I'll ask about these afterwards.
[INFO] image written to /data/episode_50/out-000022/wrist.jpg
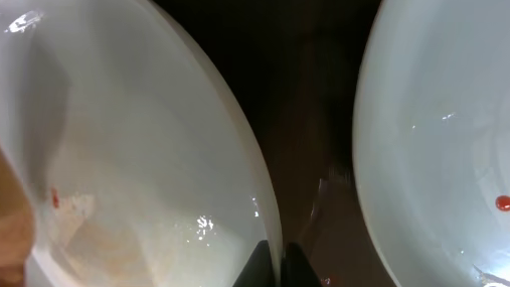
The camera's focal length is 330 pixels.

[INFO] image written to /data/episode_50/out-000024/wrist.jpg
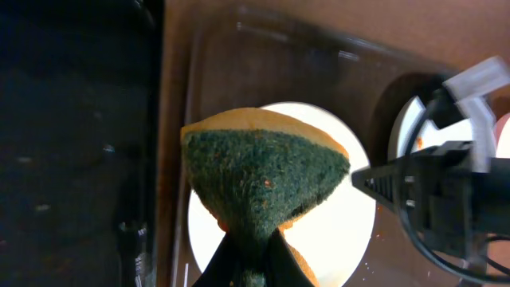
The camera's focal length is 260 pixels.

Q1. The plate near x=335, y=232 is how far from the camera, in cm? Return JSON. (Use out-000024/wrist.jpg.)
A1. {"result_cm": 27.2}

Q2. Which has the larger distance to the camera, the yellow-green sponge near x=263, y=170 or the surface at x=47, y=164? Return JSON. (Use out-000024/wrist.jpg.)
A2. {"result": "surface at x=47, y=164"}

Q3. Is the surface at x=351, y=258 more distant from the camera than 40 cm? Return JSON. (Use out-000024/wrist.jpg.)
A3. {"result": false}

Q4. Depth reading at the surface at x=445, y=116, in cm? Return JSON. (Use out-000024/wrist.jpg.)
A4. {"result_cm": 19.6}

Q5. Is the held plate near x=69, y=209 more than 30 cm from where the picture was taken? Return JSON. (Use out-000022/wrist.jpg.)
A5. {"result": false}

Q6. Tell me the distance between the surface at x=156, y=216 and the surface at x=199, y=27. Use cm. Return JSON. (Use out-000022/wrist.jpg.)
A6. {"result_cm": 7.5}

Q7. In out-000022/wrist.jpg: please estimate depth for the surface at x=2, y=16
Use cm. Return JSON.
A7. {"result_cm": 13.0}

